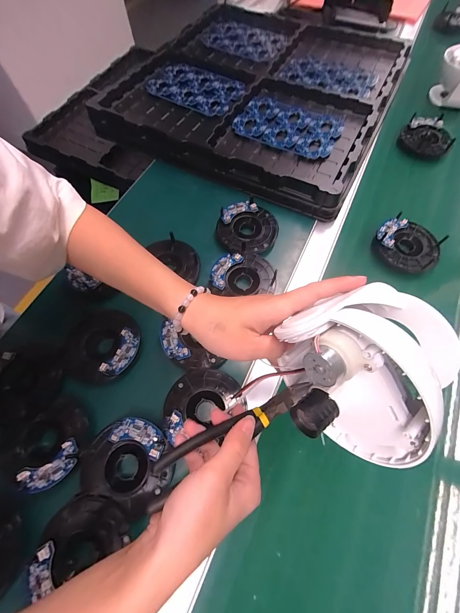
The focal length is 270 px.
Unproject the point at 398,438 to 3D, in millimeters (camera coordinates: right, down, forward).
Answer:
(111, 87, 176)

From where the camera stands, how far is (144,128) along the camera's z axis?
1.675 ft

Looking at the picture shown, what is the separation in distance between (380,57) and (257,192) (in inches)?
22.13

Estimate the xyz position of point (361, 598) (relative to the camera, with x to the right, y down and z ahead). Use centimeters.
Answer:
(13.3, 29.7, 27.1)

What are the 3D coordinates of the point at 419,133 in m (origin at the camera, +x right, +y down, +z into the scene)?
(0.402, -0.367, 0.566)

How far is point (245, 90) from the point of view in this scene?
0.566 metres

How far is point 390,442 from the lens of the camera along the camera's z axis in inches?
7.23

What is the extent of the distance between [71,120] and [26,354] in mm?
813

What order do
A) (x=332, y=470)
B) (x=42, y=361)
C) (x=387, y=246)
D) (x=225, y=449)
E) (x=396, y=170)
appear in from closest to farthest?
(x=225, y=449)
(x=332, y=470)
(x=42, y=361)
(x=387, y=246)
(x=396, y=170)

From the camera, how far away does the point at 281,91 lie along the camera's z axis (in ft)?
1.909

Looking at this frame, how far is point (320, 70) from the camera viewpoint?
2.060 ft

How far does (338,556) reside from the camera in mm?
288

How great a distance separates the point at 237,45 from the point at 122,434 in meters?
0.904

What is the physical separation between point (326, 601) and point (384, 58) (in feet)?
3.444

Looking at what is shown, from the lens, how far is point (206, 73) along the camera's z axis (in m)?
0.610

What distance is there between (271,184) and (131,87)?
42.9cm

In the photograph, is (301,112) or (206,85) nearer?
(301,112)

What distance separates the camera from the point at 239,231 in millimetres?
453

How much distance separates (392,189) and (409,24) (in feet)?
2.385

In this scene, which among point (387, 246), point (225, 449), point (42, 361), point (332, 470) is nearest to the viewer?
point (225, 449)

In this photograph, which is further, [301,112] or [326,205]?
[301,112]

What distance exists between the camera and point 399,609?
26.6 cm

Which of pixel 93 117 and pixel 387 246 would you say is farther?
pixel 93 117
